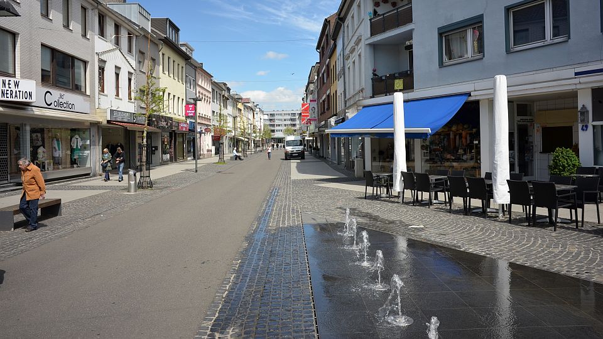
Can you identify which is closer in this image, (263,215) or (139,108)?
(263,215)

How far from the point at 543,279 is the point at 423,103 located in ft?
44.0

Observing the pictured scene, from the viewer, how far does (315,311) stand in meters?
5.00

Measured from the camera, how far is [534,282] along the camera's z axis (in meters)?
5.90

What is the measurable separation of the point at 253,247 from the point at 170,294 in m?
2.74

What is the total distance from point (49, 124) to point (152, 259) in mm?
16590

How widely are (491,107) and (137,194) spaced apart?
42.9ft

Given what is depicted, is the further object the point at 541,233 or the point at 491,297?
the point at 541,233

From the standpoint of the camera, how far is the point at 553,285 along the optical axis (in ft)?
18.9

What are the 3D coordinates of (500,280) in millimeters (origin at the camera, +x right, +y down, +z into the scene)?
(2477, 1385, 6008)

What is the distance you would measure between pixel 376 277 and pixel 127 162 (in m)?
30.1

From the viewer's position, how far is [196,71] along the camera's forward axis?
53.3 m

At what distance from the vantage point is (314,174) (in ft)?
93.9

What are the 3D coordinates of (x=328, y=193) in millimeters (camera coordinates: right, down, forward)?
(966, 852, 17500)

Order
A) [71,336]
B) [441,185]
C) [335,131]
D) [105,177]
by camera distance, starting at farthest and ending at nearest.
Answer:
[105,177] > [335,131] > [441,185] > [71,336]

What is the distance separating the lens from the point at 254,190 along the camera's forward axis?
19.2 m

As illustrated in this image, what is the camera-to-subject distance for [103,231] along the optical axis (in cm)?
1012

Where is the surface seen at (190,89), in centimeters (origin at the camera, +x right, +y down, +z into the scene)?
(-1150, -826, 4988)

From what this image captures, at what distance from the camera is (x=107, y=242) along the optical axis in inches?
352

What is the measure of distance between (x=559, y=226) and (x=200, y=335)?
26.6 feet

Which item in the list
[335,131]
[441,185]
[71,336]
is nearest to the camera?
[71,336]

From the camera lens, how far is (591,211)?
11.5m
